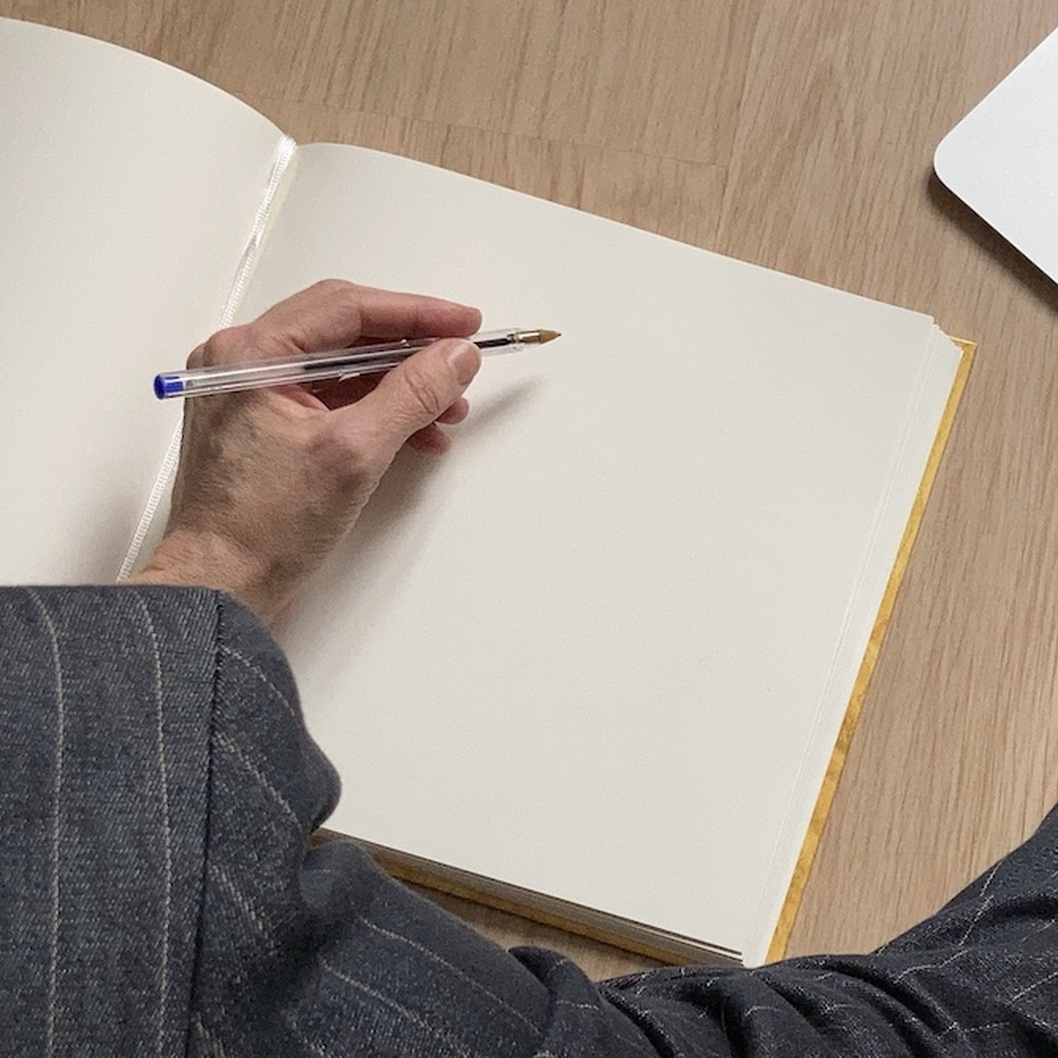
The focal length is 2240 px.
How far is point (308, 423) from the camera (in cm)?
78.8
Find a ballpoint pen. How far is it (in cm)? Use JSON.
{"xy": [325, 365], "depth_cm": 79.2}
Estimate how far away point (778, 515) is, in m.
0.81
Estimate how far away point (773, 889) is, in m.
0.78
